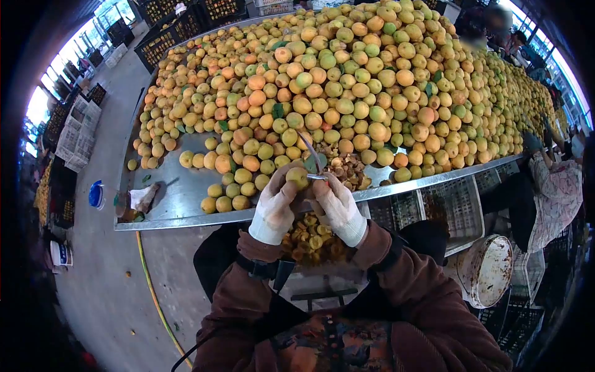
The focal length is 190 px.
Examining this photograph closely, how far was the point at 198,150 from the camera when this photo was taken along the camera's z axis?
55.3 cm

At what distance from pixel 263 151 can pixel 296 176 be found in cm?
18.9

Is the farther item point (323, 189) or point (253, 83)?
point (253, 83)

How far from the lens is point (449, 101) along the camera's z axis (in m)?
0.411

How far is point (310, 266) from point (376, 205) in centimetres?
47.9

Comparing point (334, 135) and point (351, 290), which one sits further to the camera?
point (351, 290)

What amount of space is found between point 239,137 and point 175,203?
30.2 cm

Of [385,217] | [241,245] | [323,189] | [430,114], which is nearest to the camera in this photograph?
[323,189]

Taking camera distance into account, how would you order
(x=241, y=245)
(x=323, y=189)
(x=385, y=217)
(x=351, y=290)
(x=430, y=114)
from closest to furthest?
(x=323, y=189) < (x=241, y=245) < (x=430, y=114) < (x=351, y=290) < (x=385, y=217)

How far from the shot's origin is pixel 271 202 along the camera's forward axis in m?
0.303

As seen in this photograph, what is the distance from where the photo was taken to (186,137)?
0.549 metres

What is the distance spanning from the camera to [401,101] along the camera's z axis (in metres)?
0.443

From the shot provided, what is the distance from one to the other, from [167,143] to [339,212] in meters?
0.597

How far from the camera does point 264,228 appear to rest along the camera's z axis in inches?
12.07

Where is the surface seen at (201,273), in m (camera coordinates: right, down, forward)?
(-0.242, 0.211, 0.342)

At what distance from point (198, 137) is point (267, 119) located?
10.81 inches

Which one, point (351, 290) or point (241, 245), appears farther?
point (351, 290)

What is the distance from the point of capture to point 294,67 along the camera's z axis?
1.470 ft

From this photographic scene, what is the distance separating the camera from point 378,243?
0.939 ft

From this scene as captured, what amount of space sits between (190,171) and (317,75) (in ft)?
1.566

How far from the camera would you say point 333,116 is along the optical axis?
1.577ft

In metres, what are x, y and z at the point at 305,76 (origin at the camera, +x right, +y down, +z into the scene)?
(-0.009, -0.265, 0.439)

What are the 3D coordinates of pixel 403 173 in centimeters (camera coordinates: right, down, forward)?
(25.1, -1.7, 46.2)
